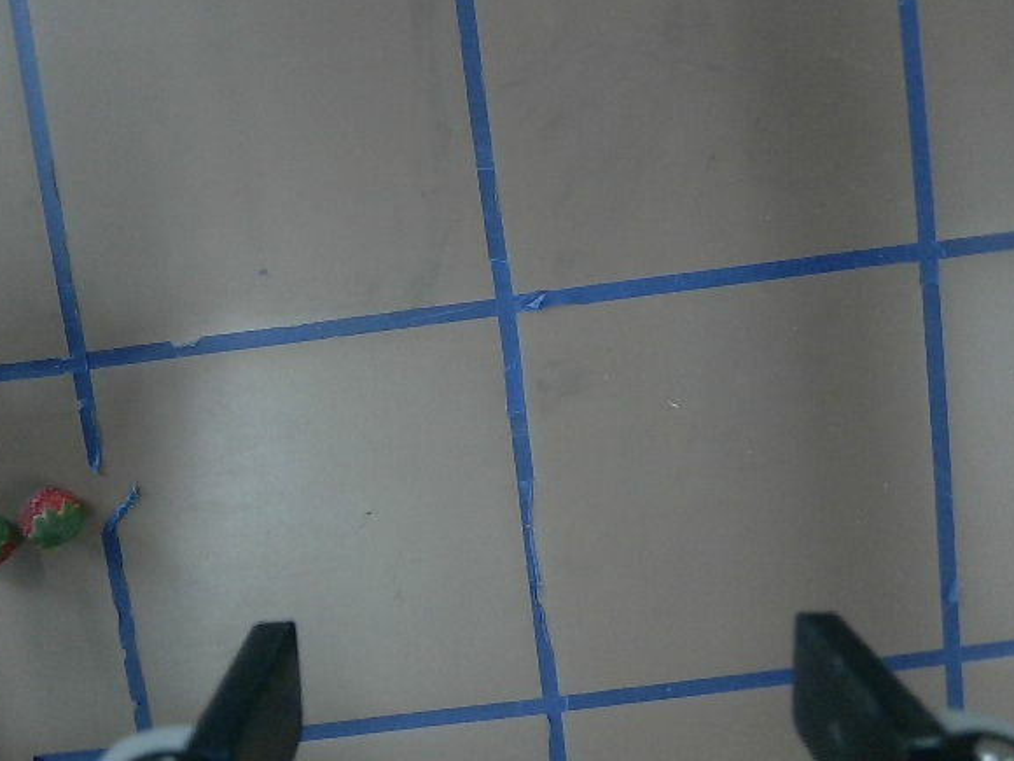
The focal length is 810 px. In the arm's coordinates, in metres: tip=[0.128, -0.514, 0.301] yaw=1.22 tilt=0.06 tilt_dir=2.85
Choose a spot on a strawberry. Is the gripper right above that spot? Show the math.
Strawberry: at (51, 516)
Where the gripper would land: (509, 423)
Offset right in the image ≈ -0.248 m
Offset up in the image ≈ -0.042 m
Image right, in the arm's axes = (cos(yaw), sin(yaw)) = (cos(1.22), sin(1.22)) = (0.344, 0.939)
Image up, in the arm's axes = (-sin(yaw), cos(yaw)) = (-0.939, 0.344)
Move = offset right * image right + offset up * image up = -0.248 * (0.344, 0.939) + (-0.042) * (-0.939, 0.344) = (-0.046, -0.247) m
New position = tip + move = (0.128, -0.514) + (-0.046, -0.247) = (0.082, -0.761) m
Distance to move = sqrt((-0.046)^2 + (-0.247)^2) = 0.251 m
Lined up (within 0.02 m)? 0.251 >= 0.02, so no
